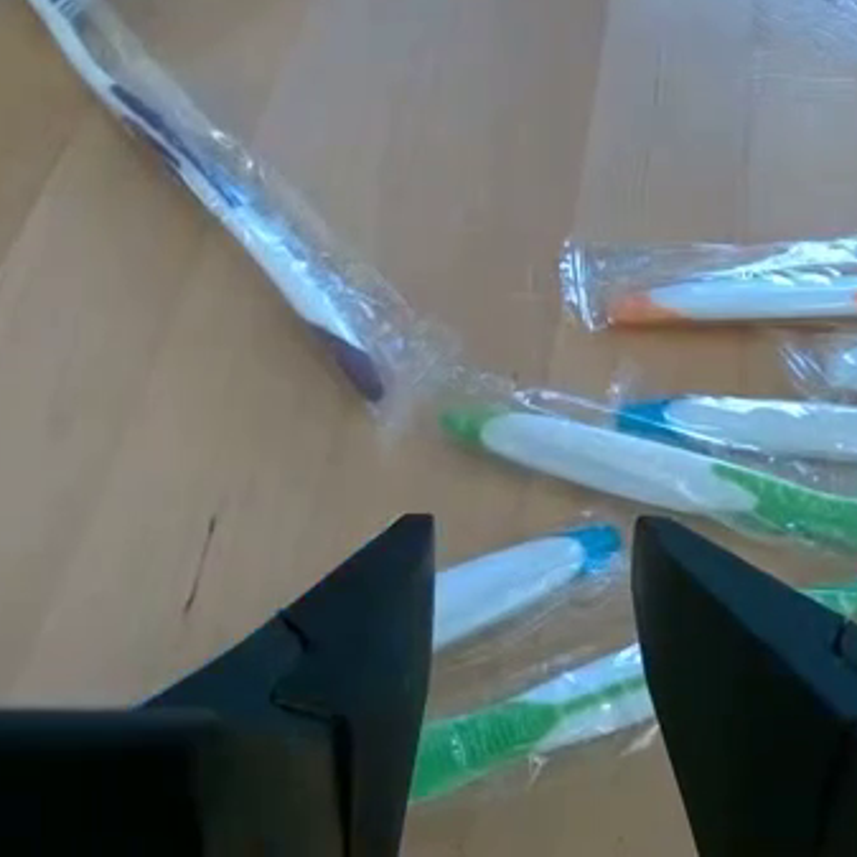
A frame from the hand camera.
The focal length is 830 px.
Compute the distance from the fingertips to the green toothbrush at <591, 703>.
6.2 cm
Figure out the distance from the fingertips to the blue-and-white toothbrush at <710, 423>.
9.6 cm
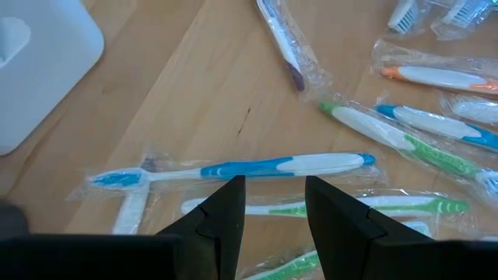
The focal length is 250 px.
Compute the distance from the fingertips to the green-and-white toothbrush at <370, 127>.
10.2 cm
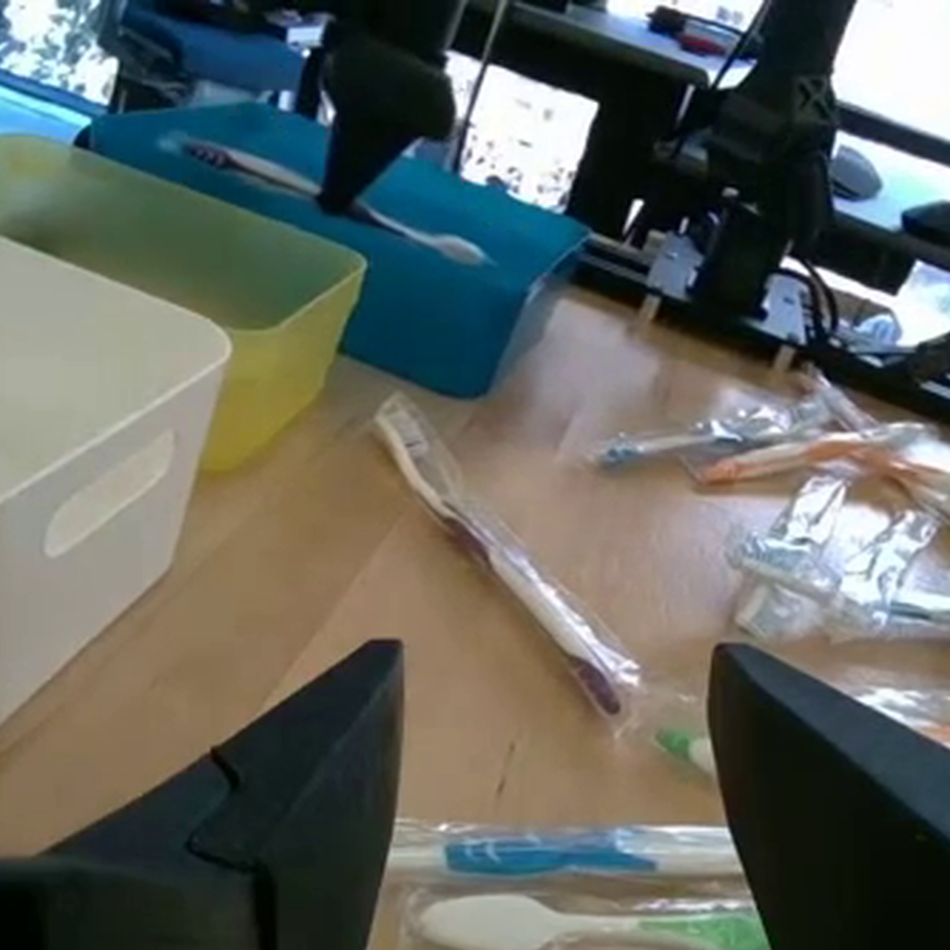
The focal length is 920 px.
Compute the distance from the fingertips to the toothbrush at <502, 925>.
13.7 cm
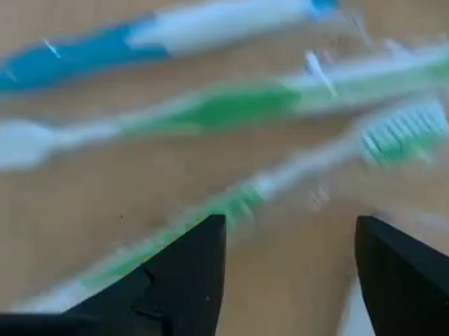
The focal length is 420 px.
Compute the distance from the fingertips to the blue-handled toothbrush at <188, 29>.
7.2 cm
